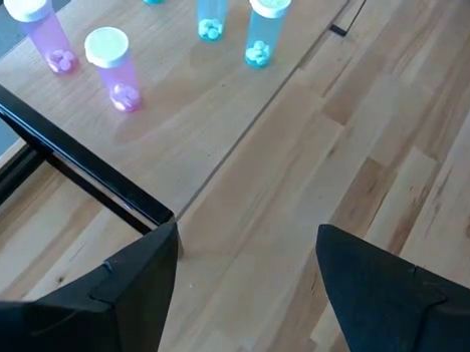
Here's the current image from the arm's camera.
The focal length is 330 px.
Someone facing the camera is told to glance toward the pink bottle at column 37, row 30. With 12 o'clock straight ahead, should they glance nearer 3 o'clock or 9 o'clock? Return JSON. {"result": "3 o'clock"}
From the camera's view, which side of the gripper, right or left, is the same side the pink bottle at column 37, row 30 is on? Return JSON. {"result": "left"}
